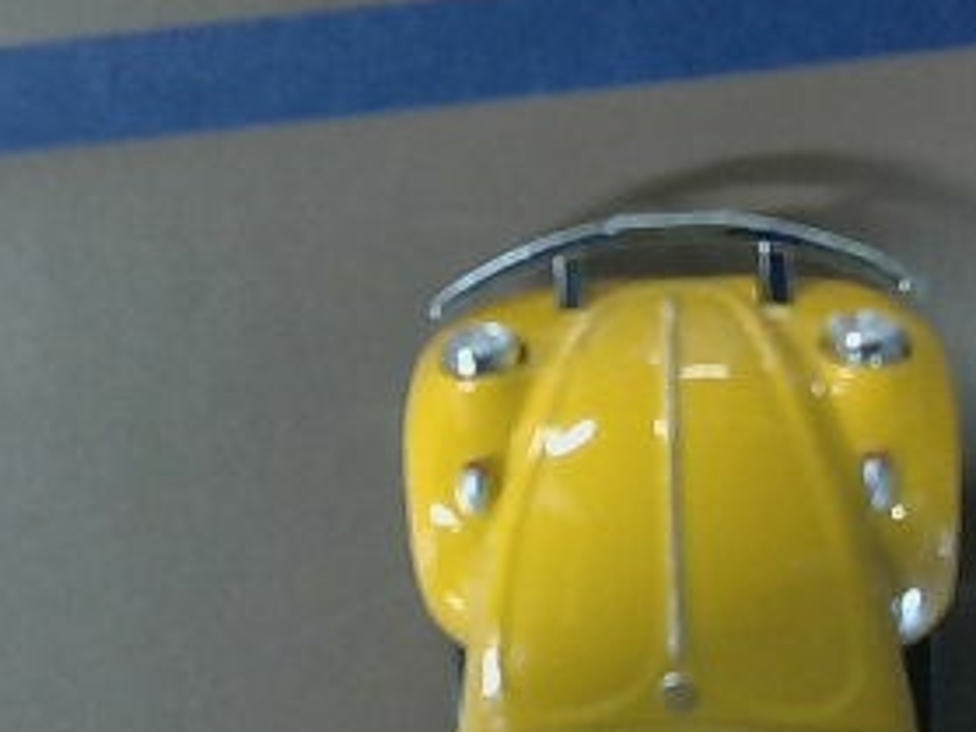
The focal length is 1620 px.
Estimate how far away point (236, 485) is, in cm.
16.5
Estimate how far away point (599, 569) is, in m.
0.131
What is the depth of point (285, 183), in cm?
15.9
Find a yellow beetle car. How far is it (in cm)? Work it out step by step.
Position in the image: (680, 460)
Edges: (460, 709), (911, 709)
Span in the image = 911 - 460 = 451 px
Actual span ≈ 3.6 cm
Depth = focal length · actual span / span in the image = 1620 · 3.6 / 451 = 12.9 cm
